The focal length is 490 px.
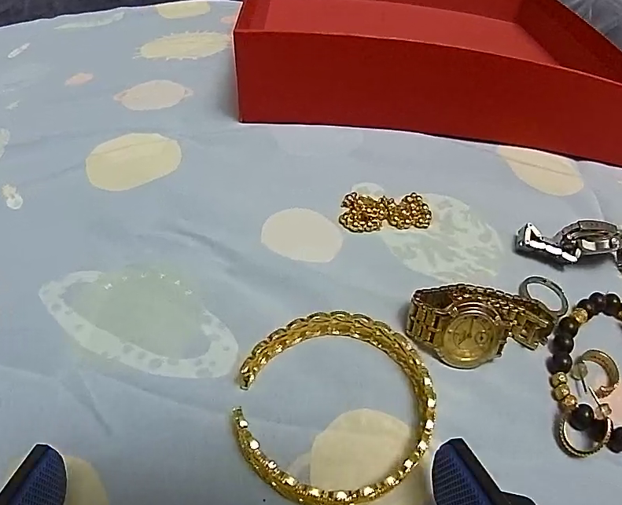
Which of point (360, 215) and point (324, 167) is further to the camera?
point (324, 167)

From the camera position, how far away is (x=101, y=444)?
117 millimetres

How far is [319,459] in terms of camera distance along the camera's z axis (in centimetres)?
12.1

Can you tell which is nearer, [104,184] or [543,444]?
[543,444]

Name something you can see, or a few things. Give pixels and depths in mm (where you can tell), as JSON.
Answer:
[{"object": "silver watch", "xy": [586, 243], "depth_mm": 175}, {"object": "empty red box", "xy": [451, 49], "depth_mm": 205}, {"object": "dark bead bracelet", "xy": [612, 376]}, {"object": "gold cuff bangle", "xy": [337, 411]}, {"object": "gold watch", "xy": [472, 328], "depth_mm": 143}]

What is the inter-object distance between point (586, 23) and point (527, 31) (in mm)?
104

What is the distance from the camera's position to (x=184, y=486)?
11.2 cm

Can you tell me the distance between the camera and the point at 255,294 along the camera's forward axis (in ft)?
0.52

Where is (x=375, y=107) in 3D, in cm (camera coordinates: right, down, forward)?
(3.2, -7.1, 23.0)

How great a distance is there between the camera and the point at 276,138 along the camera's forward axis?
0.23 meters

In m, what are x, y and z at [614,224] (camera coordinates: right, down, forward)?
(0.149, -0.019, 0.206)

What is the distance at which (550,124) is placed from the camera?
230mm

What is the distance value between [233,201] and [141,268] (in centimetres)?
4.7

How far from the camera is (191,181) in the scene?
0.20 m

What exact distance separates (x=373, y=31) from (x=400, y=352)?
0.919 ft

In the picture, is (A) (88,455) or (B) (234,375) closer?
(A) (88,455)

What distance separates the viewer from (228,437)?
0.403 ft

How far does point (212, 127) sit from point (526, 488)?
20.1cm
